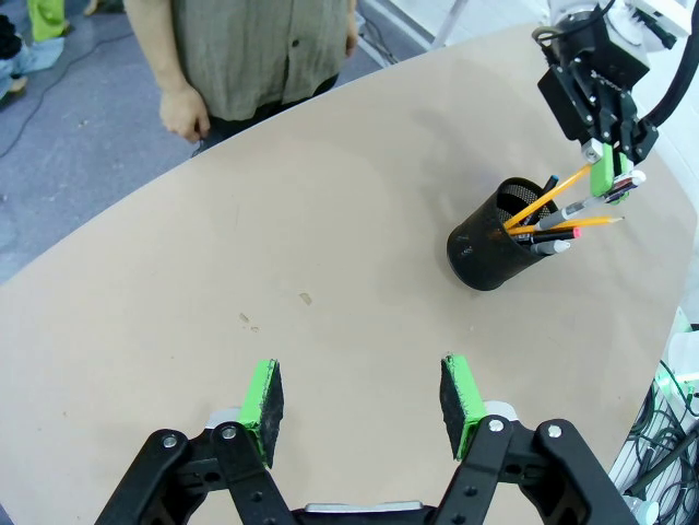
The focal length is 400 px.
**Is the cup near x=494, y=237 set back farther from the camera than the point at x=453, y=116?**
Nope.

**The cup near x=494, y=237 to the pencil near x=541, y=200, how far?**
About 0.061m.

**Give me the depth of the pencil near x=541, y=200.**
About 0.338m.

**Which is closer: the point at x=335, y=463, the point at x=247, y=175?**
The point at x=335, y=463.

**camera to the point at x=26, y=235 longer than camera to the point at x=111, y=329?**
Yep.

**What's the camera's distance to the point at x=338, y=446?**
About 0.319m.

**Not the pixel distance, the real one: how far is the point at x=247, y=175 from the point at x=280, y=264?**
About 0.102m.

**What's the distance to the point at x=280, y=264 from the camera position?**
About 0.365m.

